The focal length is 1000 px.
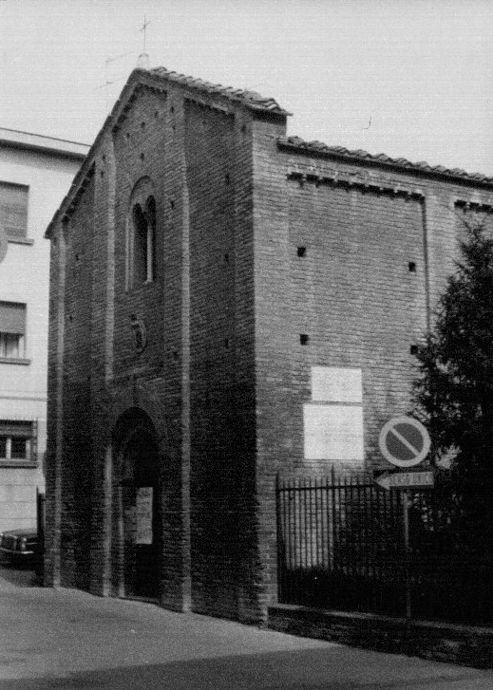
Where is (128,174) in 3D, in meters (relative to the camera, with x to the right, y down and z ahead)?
(-2.19, -3.18, 18.55)

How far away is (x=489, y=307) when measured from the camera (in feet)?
42.0

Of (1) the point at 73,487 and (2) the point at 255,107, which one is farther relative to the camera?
(1) the point at 73,487

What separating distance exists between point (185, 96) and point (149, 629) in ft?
28.3

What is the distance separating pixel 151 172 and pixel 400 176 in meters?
4.50

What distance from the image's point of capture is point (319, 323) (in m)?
15.0

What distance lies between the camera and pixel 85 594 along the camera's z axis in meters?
18.1

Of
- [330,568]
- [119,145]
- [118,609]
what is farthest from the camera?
[119,145]

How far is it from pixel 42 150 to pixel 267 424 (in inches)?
753

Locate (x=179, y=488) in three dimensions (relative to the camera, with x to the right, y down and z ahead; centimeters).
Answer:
(-106, 226, 1570)

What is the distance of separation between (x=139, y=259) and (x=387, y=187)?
15.7 ft

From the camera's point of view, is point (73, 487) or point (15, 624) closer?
point (15, 624)

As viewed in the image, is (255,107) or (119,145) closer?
(255,107)

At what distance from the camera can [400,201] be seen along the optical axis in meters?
16.1

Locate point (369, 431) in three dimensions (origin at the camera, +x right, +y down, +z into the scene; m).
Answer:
(1.85, 1.30, 15.07)

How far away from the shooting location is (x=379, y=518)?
1306 cm

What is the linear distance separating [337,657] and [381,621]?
2.45 feet

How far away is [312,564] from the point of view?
14023mm

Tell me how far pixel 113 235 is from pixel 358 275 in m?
5.50

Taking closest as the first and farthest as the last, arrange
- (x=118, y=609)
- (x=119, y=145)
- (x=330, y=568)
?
1. (x=330, y=568)
2. (x=118, y=609)
3. (x=119, y=145)

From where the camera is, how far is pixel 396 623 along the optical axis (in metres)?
11.6

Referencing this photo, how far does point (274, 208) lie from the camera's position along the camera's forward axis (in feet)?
48.5

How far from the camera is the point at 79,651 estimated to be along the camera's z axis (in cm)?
1171
